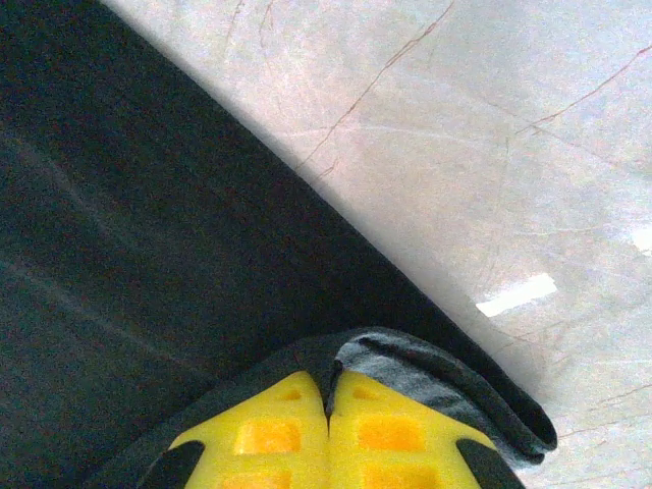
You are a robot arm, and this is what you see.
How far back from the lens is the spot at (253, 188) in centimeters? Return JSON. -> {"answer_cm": 11.9}
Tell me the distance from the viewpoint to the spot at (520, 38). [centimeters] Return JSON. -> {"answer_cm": 8.5}
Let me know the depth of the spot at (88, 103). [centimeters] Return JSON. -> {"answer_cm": 11.8}
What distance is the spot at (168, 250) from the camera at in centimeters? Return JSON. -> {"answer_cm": 13.4}
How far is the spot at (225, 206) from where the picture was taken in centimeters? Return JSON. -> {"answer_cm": 12.3}
